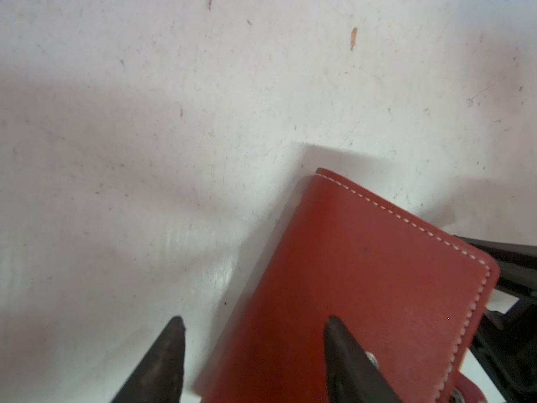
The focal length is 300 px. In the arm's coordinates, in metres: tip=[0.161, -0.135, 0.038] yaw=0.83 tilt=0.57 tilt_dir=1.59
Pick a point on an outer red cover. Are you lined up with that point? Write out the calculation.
Outer red cover: pixel (363, 264)
Spot straight below the gripper: (220, 292)
Error right in the image ≈ 0.046 m
Error up in the image ≈ 0.015 m
Image right, in the arm's axes = (cos(yaw), sin(yaw)) = (cos(0.83), sin(0.83)) = (0.675, 0.738)
Image up, in the arm's axes = (-sin(yaw), cos(yaw)) = (-0.738, 0.675)
Move = error right · image right + error up · image up = 0.046 · (0.675, 0.738) + 0.015 · (-0.738, 0.675) = (0.020, 0.044) m
Target = tip + move = (0.161, -0.135) + (0.020, 0.044) = (0.181, -0.091) m
Length of the move = √(0.020² + 0.044²) = 0.048 m
Lined up (within 0.02 m)? 0.048 ≥ 0.02, so no
